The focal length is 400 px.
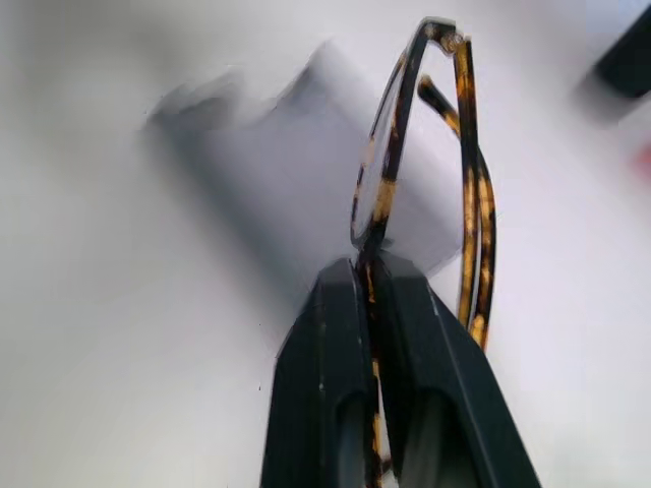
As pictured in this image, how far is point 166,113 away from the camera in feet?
0.788

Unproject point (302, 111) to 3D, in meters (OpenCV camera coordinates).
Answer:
(-0.013, -0.092, 0.280)

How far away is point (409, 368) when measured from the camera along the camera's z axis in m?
0.060

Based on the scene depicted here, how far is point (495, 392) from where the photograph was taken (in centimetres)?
6.0

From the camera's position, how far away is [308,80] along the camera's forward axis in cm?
29.4

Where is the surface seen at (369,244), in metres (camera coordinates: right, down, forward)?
(0.011, 0.000, 0.092)

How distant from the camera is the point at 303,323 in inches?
2.72

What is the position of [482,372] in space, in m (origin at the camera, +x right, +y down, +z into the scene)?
(0.025, 0.020, 0.062)

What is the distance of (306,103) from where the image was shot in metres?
0.284

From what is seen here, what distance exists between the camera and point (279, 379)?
0.062m

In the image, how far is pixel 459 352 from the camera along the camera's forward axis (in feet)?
0.206

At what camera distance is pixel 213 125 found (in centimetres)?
24.7
